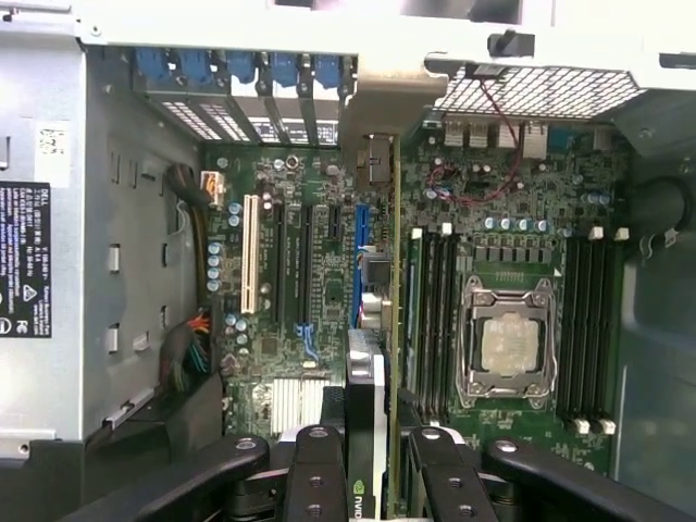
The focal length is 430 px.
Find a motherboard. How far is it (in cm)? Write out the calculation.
Pixel: (511, 256)
Endpoints: (208, 279), (615, 301)
Size in the image = sqrt((615 - 208)**2 + (301 - 279)**2) = 408 px
Real size ~ 31.3 cm
Depth = focal length * real size / size in the image = 430 * 31.3 / 408 = 33.0 cm
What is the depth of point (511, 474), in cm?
9.2
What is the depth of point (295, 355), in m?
0.33
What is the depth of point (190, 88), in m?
0.21
